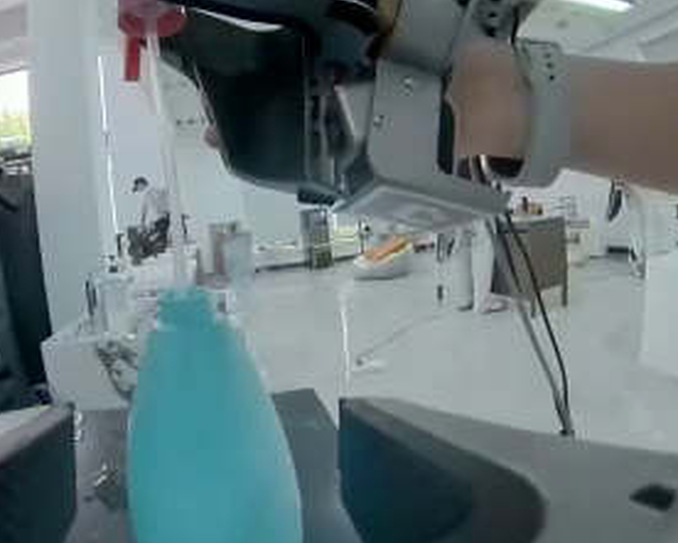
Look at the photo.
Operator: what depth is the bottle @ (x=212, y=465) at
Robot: Looks like 13.5 cm.
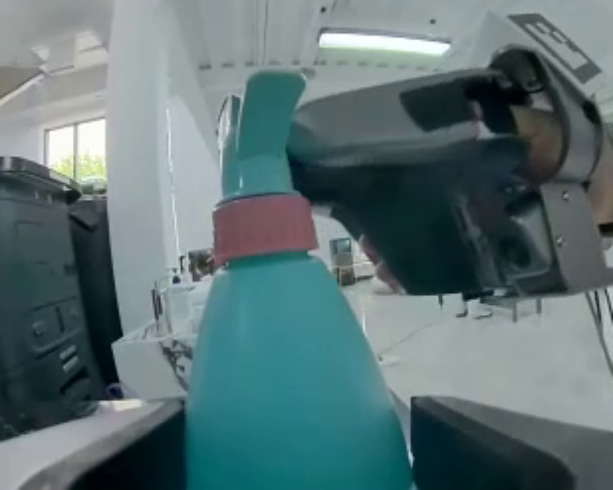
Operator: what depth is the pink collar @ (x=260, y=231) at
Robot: Looks like 10.2 cm.
